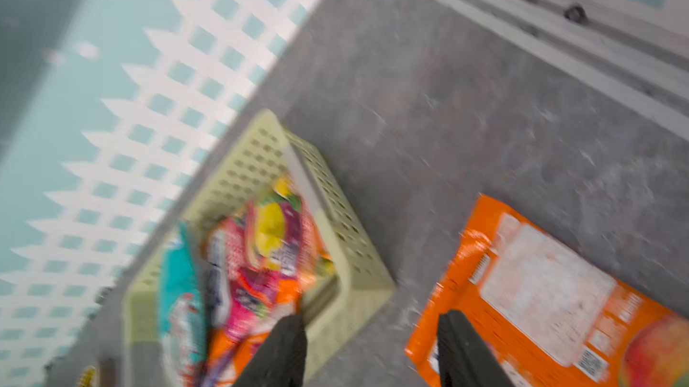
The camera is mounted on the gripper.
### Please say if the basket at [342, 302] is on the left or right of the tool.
From what I can see, left.

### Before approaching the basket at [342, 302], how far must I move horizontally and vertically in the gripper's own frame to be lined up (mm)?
Move 23mm left and 100mm down.

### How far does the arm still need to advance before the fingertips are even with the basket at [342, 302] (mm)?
It's 99mm.

